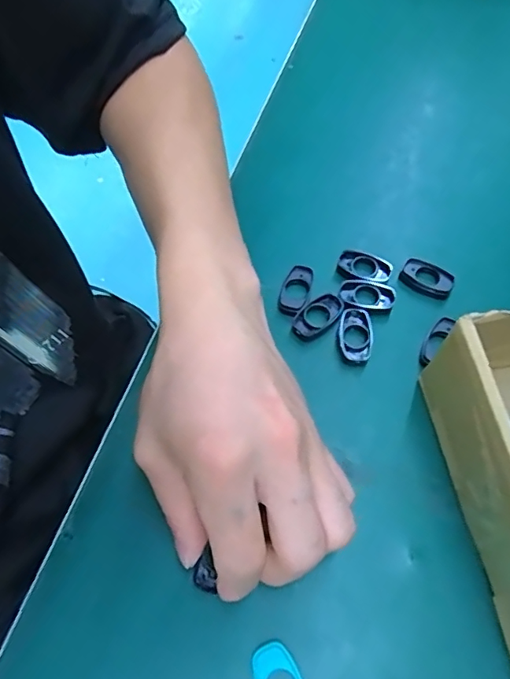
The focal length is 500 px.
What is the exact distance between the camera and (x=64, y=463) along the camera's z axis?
33.4cm

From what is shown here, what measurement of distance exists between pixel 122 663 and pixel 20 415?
163mm

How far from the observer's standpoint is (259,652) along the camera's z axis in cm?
21.8

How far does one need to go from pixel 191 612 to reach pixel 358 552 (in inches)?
3.23

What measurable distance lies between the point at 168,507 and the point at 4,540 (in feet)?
0.495

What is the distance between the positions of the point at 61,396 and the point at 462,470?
247 mm

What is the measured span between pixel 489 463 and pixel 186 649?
15.5 cm

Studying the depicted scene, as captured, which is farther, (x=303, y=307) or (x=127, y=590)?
(x=303, y=307)

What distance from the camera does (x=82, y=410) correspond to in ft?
1.123

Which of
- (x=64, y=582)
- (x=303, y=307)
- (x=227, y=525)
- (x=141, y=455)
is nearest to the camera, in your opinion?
(x=227, y=525)

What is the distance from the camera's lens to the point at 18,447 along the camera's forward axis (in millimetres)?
321

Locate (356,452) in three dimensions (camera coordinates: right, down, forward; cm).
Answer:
(5.3, 5.9, 26.6)

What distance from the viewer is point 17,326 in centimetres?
30.1

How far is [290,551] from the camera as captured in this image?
0.631 feet

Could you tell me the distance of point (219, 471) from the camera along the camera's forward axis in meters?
0.180

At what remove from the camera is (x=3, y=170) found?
0.256 m

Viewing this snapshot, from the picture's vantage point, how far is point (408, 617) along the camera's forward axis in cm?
22.4

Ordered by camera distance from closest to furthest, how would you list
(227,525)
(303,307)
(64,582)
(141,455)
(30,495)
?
(227,525) < (141,455) < (64,582) < (303,307) < (30,495)

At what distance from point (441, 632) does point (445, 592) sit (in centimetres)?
1.6

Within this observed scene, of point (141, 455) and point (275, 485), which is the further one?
point (141, 455)

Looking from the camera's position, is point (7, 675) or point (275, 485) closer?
point (275, 485)

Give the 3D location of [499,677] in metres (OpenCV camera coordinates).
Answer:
(0.102, 0.141, 0.213)

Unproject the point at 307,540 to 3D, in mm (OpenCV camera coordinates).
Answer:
(20, 75, 191)
